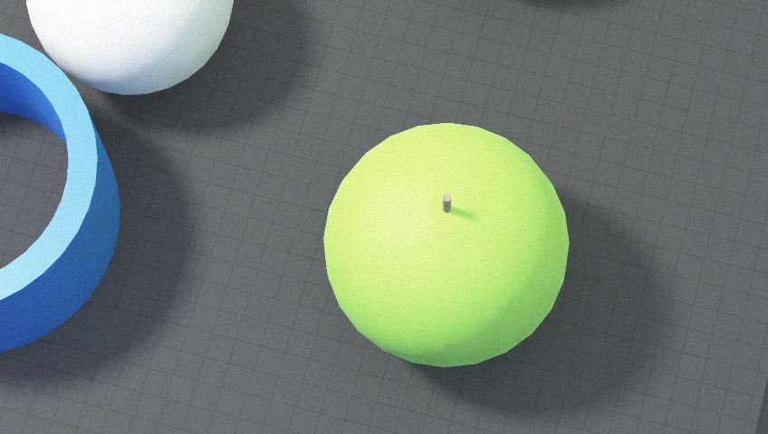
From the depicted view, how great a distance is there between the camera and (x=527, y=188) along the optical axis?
61.3 centimetres

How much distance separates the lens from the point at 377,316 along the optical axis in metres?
0.613

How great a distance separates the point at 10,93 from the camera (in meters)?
0.671

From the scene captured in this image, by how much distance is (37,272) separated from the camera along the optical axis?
62.2 cm

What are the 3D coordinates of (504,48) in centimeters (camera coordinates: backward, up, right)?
(-69.4, 5.7, 4.1)

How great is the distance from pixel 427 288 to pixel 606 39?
13.7cm

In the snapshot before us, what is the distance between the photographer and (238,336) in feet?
2.177

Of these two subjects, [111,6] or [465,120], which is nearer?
[111,6]

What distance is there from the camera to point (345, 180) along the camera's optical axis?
628 millimetres

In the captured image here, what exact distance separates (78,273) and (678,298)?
191 millimetres

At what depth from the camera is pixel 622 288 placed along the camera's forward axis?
0.666 metres

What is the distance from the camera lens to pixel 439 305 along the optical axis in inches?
23.74

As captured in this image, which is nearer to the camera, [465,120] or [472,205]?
[472,205]

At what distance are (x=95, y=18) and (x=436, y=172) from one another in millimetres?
118

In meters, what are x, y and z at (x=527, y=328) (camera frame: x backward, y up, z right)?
(-0.621, -0.034, 0.043)

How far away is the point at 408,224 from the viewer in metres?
0.603

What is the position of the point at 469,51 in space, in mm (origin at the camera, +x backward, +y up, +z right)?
(-694, 56, 29)

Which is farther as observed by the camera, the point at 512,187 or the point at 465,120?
the point at 465,120

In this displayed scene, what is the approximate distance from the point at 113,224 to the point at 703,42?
0.205 meters

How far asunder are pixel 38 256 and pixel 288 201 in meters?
0.093

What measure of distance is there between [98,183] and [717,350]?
202 mm
